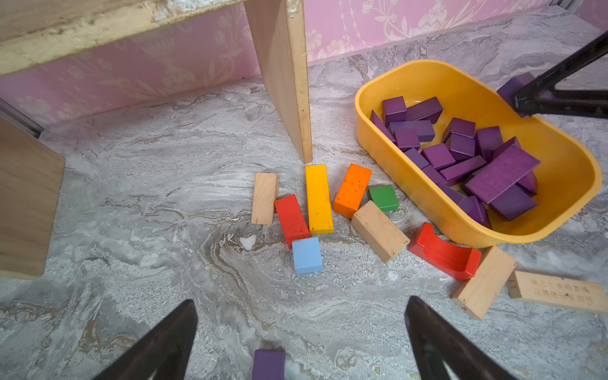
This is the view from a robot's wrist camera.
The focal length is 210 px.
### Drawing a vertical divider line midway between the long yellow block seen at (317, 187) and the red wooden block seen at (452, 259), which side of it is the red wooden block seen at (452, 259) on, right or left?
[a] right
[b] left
a

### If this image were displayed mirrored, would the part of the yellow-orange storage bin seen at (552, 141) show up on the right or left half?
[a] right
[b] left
b

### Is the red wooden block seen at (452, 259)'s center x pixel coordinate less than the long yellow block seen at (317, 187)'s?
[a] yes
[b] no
b

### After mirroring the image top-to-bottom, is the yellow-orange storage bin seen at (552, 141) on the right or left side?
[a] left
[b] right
b

